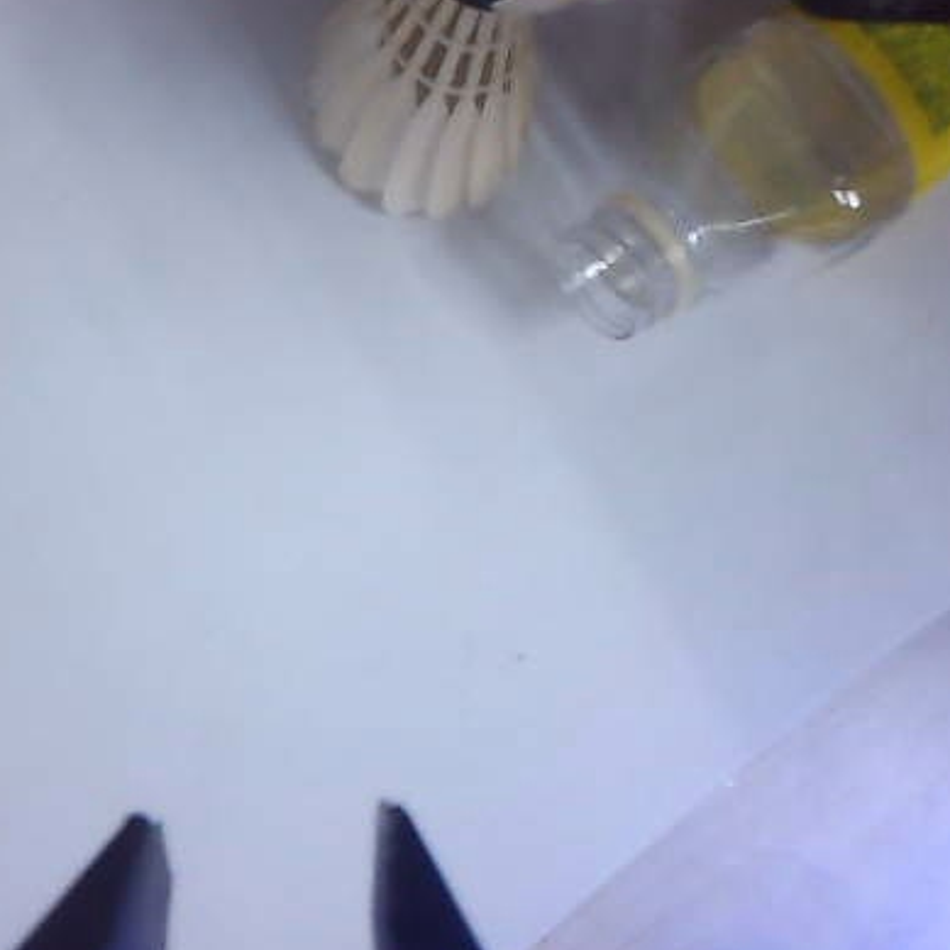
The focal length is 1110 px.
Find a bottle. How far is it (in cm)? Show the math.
Location: (809, 128)
Endpoints: (739, 37), (885, 220)
Size in pixels = √((885 - 739)² + (220 - 37)²) = 234 px
Actual size ≈ 5.4 cm
Depth = focal length × actual size / size in pixels = 1110 × 5.4 / 234 = 25.6 cm
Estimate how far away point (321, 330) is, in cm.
27.4
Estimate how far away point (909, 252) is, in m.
0.307
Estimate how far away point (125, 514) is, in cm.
25.8
